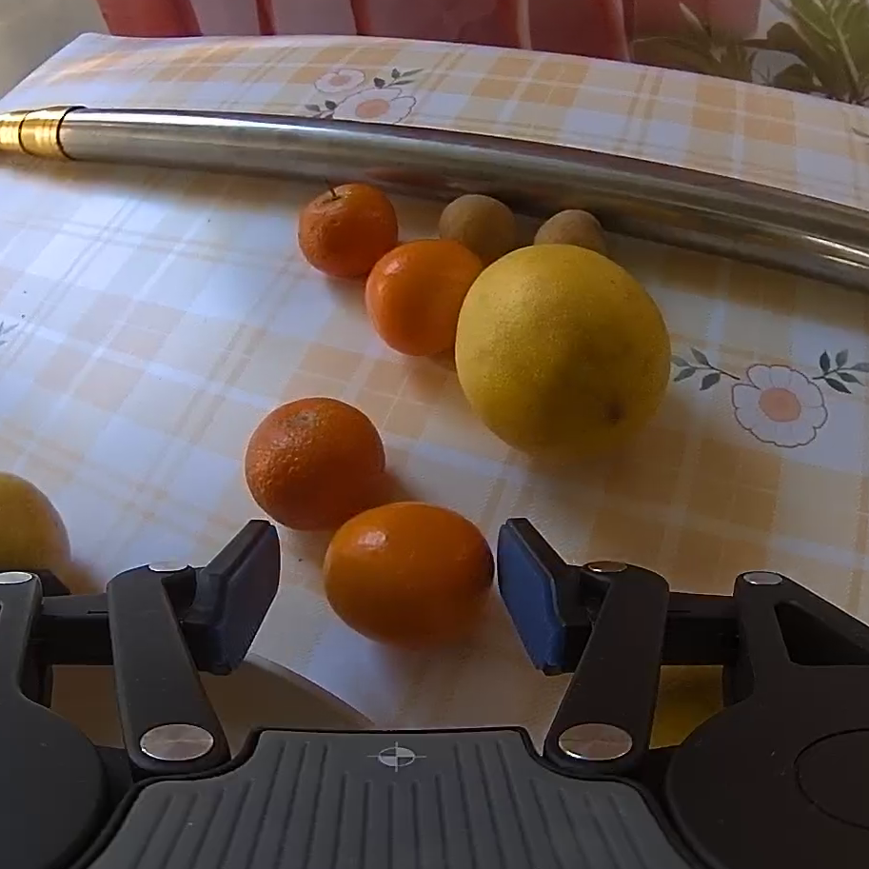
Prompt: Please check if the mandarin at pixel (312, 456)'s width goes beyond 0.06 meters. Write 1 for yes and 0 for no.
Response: 0

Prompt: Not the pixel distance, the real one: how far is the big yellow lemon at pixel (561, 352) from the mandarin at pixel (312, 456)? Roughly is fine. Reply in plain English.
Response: That's roughly 0.07 meters.

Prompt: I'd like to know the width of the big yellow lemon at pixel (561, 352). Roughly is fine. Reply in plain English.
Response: Close to 0.05 meters.

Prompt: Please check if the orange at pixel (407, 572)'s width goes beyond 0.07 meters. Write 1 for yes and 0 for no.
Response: 0

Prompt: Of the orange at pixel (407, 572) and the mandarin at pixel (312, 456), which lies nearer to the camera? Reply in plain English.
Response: The orange, it seems.

